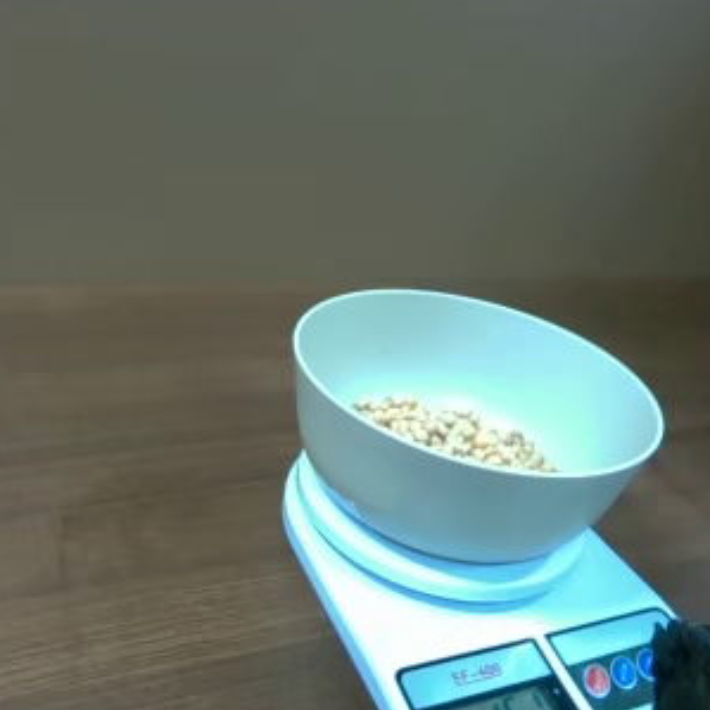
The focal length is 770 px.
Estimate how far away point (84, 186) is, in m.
0.572
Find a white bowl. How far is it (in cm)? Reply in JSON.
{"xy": [440, 347], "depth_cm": 42.5}
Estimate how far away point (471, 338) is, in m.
0.422
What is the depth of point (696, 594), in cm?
39.6
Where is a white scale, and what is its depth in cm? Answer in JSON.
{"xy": [497, 647], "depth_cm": 31.1}
